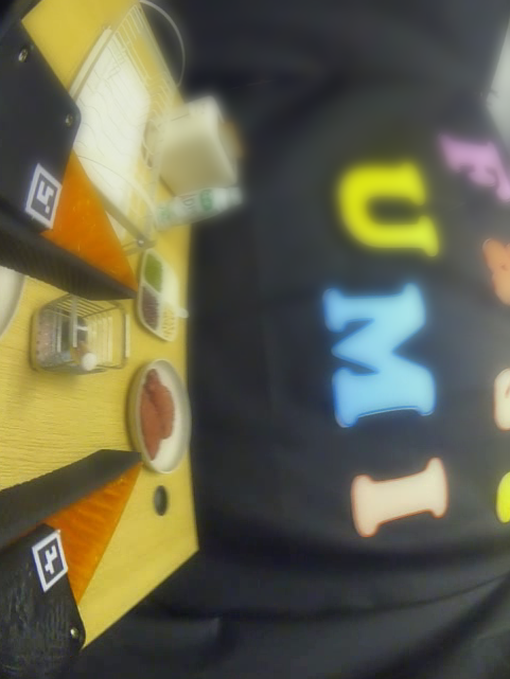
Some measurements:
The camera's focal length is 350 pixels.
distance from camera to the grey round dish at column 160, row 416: 546 millimeters
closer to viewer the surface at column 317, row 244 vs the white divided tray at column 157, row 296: The white divided tray at column 157, row 296
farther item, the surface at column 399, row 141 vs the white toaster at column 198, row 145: The surface at column 399, row 141
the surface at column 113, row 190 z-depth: 460 millimeters
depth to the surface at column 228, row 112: 954 millimeters
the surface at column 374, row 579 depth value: 639 millimeters
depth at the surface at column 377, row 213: 819 millimeters
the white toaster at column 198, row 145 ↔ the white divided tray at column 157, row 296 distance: 290 millimeters
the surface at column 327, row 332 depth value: 794 millimeters
